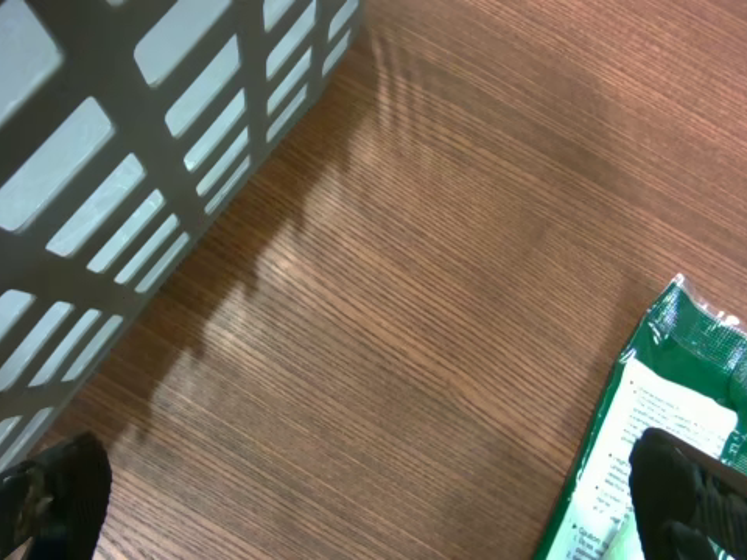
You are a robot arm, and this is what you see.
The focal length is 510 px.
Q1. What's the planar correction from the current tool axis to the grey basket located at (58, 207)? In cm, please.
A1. Left by 5.8 centimeters and up by 4.3 centimeters

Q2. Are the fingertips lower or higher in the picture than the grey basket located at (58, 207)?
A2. Lower

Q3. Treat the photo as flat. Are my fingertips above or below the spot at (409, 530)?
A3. Above

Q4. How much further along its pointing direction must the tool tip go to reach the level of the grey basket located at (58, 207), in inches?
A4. Approximately 0.8 inches

